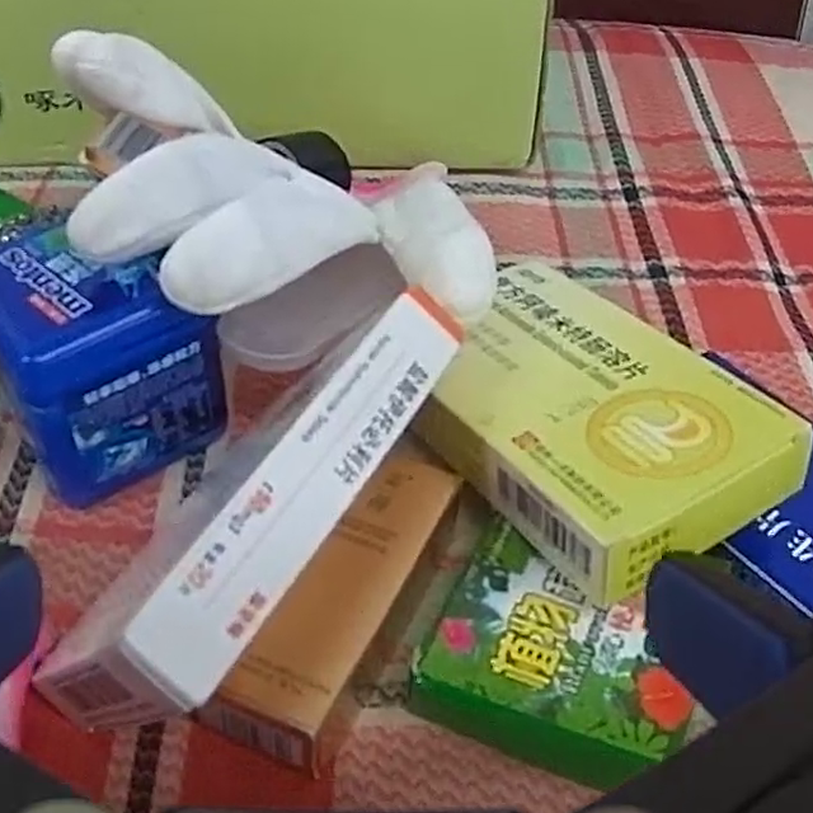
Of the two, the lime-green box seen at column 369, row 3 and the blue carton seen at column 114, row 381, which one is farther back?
the lime-green box
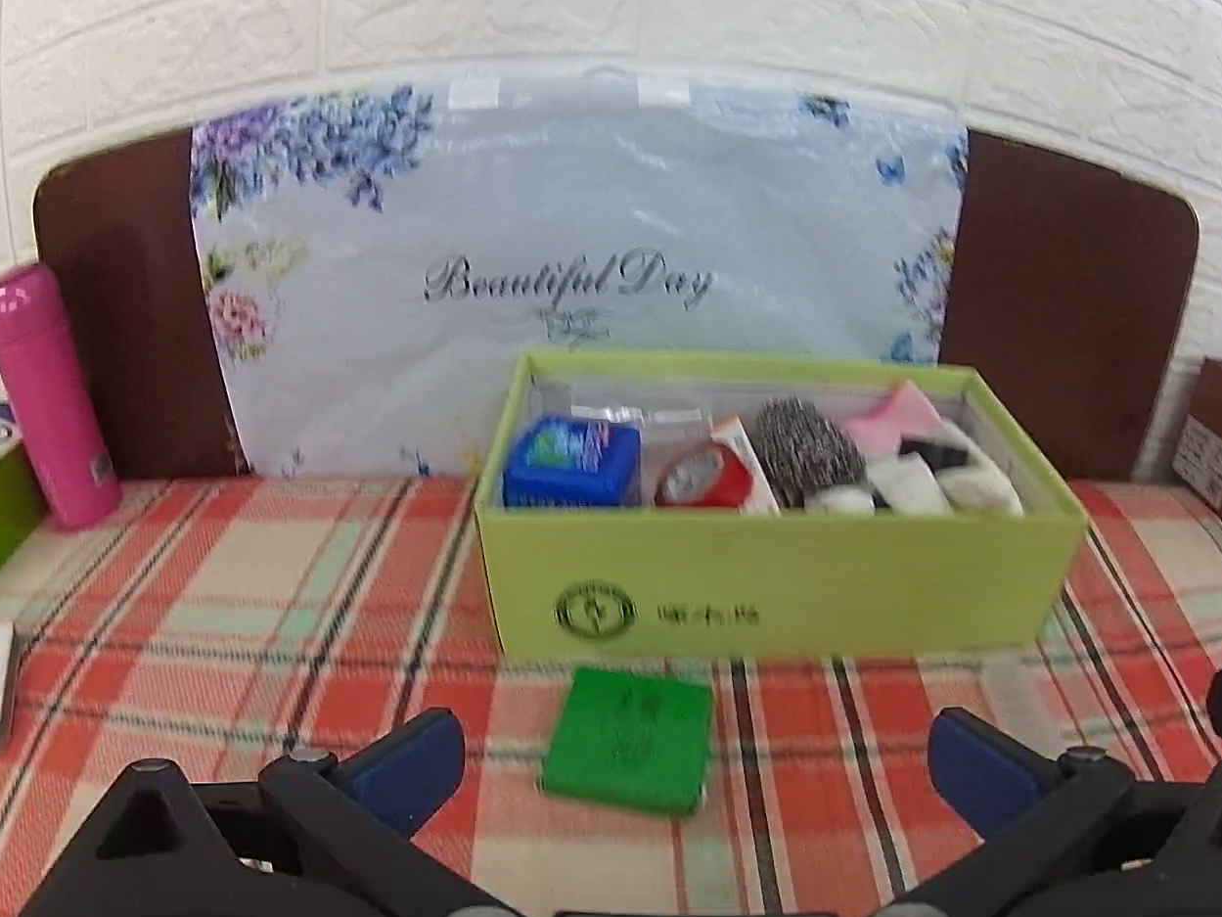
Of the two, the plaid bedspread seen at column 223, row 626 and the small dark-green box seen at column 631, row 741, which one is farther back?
the plaid bedspread
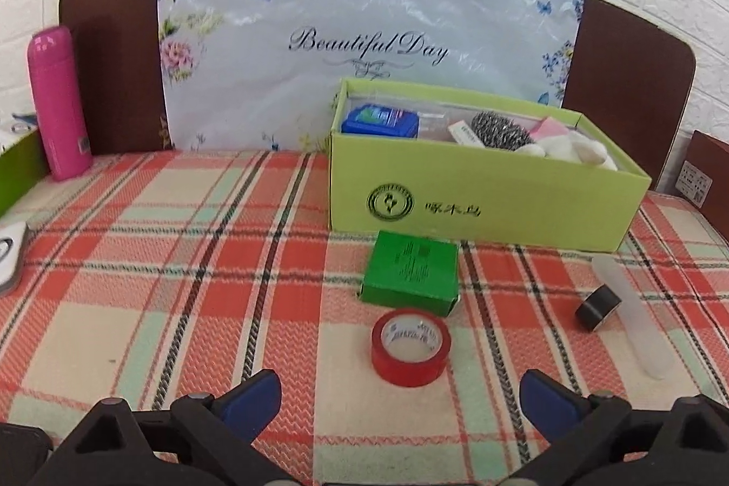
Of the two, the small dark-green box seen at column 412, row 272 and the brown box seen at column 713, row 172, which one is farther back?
the brown box
